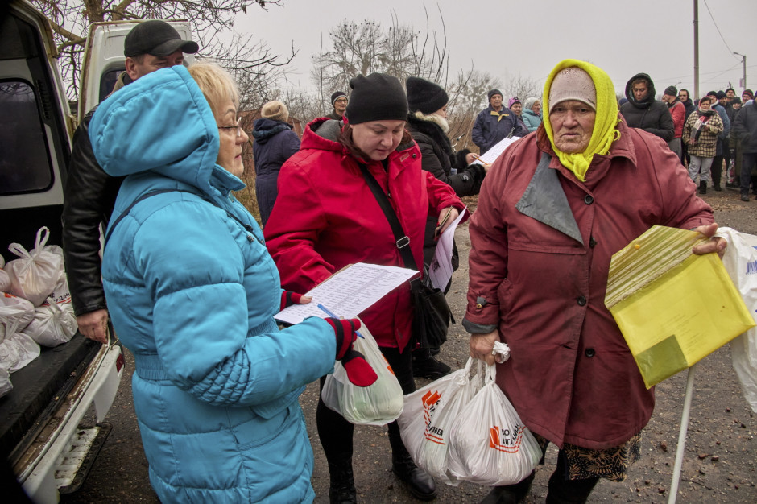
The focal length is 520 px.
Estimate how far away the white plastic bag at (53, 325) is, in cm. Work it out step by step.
Edge pixels: (23, 329), (77, 329)
Real span ≈ 31.9 cm
Apparent span = 77 − 23 = 54 px
Distance from the camera = focal length × real span ÷ apparent span = 520 × 31.9 ÷ 54 = 307.2 cm
